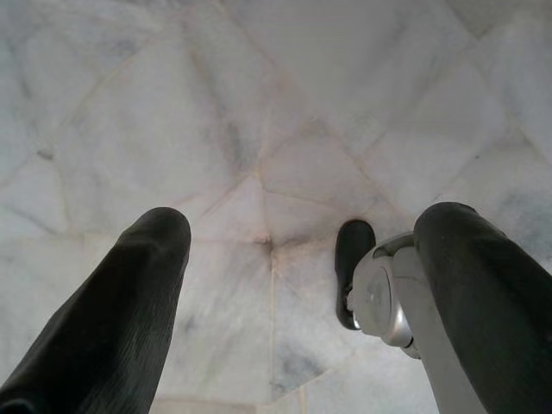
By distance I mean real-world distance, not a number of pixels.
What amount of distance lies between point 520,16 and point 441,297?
68.8 cm

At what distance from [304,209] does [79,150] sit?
16.42 inches

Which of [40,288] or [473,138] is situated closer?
[473,138]

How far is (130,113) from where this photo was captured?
0.62 meters

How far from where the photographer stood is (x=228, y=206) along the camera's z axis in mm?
616

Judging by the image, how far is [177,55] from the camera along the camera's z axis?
606mm

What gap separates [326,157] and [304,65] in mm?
159

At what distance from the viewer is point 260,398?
2.069ft

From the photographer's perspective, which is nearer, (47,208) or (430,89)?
(430,89)

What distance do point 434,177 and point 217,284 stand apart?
16.44 inches

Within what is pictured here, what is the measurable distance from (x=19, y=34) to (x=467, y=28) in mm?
776

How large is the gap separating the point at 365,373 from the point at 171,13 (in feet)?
2.33

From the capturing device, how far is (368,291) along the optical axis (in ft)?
1.10

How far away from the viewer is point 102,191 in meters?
0.63

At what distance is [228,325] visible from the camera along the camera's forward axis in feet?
2.06

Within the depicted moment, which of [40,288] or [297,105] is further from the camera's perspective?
[40,288]

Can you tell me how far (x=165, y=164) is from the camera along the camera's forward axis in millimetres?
621

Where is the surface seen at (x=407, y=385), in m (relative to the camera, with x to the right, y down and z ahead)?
(0.225, 0.312, 0.612)

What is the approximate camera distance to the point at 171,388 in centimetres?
64.4

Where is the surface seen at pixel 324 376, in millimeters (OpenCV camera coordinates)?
(81, 300, 620)

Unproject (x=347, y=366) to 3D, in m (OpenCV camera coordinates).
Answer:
(0.120, 0.282, 0.616)
